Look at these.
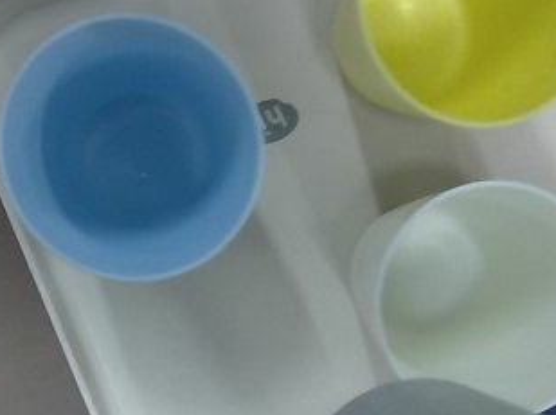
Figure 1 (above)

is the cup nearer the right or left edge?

left

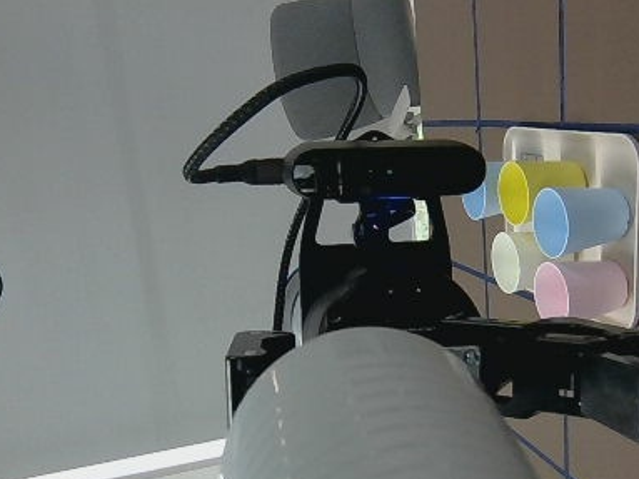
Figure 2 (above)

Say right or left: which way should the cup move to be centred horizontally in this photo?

left

